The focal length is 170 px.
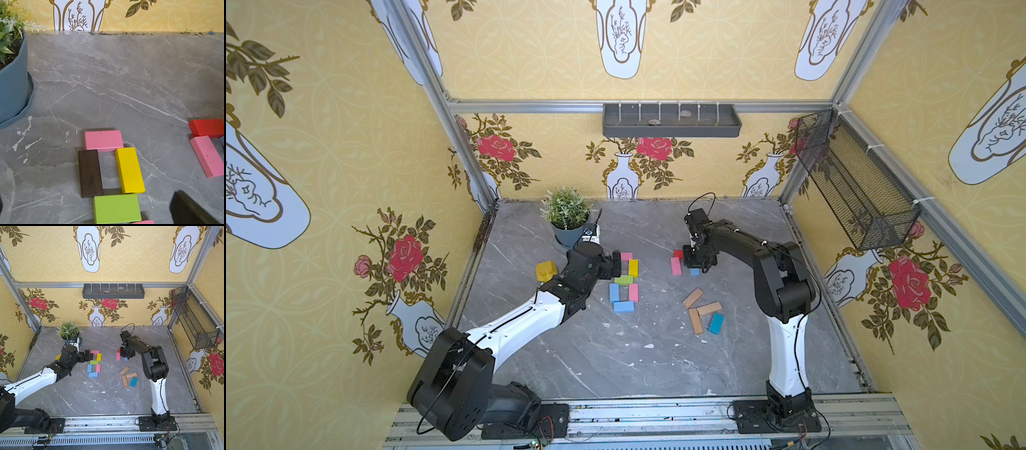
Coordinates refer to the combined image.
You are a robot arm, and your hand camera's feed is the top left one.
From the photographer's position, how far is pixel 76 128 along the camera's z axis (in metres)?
0.297

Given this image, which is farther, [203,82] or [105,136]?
[203,82]

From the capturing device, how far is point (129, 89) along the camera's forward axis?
371mm

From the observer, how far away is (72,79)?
13.70 inches

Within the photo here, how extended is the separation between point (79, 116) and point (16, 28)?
16.8 cm

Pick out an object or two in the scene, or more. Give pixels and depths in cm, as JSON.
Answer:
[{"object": "dark brown block", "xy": [90, 174], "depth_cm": 25.2}]

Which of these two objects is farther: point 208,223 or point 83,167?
point 83,167

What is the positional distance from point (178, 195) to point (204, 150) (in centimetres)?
25.4

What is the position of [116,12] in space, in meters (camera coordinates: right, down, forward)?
(0.009, -0.245, 0.450)

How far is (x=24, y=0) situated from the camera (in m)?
0.355

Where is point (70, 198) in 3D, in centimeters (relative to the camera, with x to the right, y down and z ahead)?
(-5.9, 11.1, 24.3)

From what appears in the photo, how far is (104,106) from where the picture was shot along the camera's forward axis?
334 millimetres

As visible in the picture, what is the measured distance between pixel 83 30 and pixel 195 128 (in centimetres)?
34.4

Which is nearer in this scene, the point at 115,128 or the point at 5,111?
the point at 5,111

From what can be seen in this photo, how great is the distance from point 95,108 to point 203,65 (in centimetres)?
30.7

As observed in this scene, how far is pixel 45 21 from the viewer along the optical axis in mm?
409

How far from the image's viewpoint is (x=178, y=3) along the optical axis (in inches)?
19.09

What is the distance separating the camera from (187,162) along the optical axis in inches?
12.57
